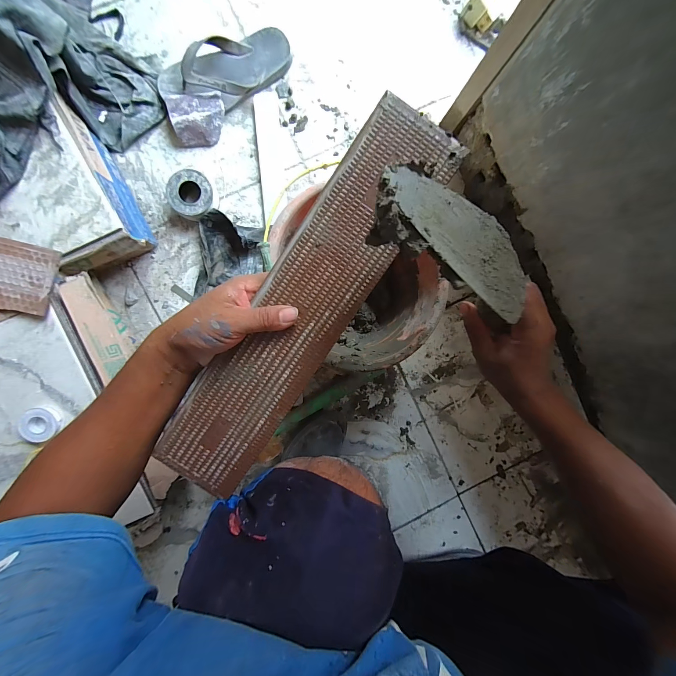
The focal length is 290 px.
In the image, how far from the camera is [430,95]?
2.096 ft

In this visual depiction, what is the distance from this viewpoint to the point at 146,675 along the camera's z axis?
6.53 inches

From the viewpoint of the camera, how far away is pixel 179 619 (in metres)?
0.210

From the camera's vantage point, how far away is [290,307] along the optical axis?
0.865ft

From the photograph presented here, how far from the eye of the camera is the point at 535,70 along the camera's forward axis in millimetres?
405

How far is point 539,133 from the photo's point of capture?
1.431ft

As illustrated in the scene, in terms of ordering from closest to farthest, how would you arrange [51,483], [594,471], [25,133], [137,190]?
[51,483] → [594,471] → [25,133] → [137,190]

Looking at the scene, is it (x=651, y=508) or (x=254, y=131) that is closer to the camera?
(x=651, y=508)

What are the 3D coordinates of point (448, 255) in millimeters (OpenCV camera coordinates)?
(73, -54, 195)

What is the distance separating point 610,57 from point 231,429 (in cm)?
57.1

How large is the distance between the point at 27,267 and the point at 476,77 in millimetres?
768

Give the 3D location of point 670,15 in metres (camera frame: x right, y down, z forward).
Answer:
(0.309, -0.300, 0.274)

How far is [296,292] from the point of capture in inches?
10.65

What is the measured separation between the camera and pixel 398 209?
0.572 feet

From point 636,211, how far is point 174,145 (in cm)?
76.3

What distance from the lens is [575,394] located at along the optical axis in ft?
1.935

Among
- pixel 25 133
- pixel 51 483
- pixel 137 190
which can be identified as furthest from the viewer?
pixel 137 190

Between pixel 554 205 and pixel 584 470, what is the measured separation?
0.389 meters

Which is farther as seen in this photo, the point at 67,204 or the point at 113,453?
the point at 67,204

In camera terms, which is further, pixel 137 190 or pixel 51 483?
pixel 137 190

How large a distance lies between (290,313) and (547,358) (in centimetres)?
26.2

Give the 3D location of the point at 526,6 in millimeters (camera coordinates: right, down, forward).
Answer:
(246, -433, 385)

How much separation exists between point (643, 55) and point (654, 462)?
0.583 meters
